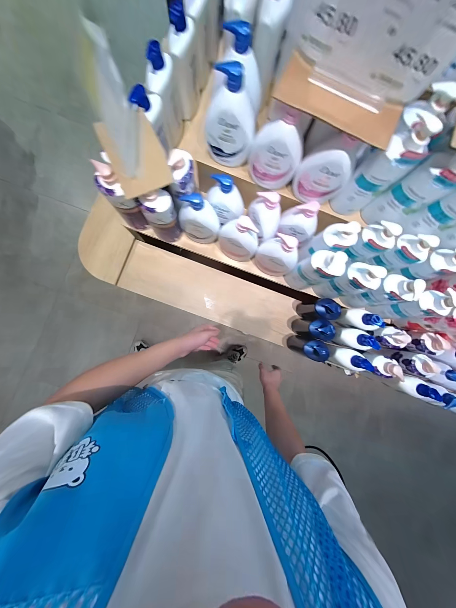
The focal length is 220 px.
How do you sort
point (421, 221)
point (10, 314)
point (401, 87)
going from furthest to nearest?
1. point (10, 314)
2. point (421, 221)
3. point (401, 87)

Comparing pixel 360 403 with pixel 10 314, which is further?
pixel 360 403

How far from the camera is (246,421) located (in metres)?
0.393

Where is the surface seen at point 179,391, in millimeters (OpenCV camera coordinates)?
(-89, 160, 400)

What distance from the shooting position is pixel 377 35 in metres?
0.344

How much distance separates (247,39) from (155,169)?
30.9 cm

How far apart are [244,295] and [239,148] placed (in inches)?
19.69

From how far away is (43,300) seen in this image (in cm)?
161.4

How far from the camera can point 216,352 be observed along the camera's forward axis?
4.937 ft

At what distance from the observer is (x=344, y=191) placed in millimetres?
569

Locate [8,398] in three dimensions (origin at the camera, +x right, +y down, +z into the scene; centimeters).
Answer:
(-149.0, 64.0, 147.7)

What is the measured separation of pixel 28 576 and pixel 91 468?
2.85 inches

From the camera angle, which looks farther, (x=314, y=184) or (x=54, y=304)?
(x=54, y=304)

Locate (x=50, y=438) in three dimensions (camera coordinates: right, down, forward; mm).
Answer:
(-211, 160, 260)

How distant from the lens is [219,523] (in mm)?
199

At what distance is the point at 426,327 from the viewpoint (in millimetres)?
683

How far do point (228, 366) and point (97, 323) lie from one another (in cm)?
128.5

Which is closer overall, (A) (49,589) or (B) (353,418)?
(A) (49,589)

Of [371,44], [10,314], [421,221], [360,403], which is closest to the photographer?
[371,44]

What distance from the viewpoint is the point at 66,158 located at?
1.639 m

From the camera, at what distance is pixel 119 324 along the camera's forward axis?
1677mm

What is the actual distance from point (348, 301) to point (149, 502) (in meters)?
0.761

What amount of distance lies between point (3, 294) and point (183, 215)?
1.720m
